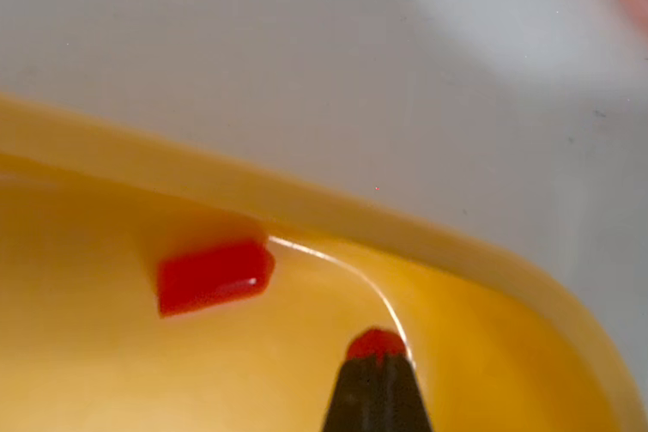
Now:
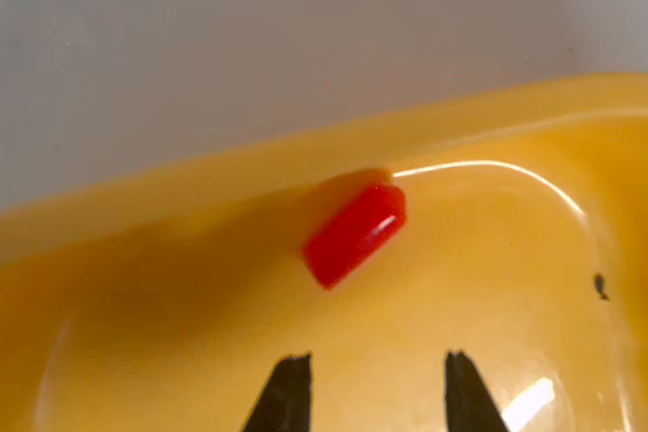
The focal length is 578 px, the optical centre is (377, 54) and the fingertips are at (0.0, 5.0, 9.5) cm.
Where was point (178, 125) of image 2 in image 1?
[99, 83]
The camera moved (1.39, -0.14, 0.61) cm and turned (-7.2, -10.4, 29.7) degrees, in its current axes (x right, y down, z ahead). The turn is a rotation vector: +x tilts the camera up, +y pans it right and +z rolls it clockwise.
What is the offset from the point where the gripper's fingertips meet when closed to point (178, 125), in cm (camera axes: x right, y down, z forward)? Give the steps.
Match in image 1: (99, 83)
Lens distortion: small
With the camera's turn undone = (99, 83) rotated by (7.2, 10.4, -29.7) degrees = (246, 113)
Parallax in x = 246 − 178 = 68 px
Pixels from centre = 246 − 377 = -131 px
Depth = (focal length × move right − pixels from centre × move ahead) / parallax = (578 × 1.39 − (-131) × 0.61) / 68 = (803.42 − (-79.91)) / 68 = 883.33 / 68 = 13.0 cm
Right of the camera = (x − centre x) × depth / focal length = (178 − 377) × 13.0 / 578 = -4.5 cm
Down from the camera = (y − centre y) × depth / focal length = (125 − 54) × 13.0 / 578 = 1.6 cm
From the fingertips = (right, down, depth) − fingertips = (-4.5, 1.6, 13.0) − (0.0, 5.0, 9.5) = (-4.5, -3.4, 3.5) cm
Would the fingertips close on that exact spot? no
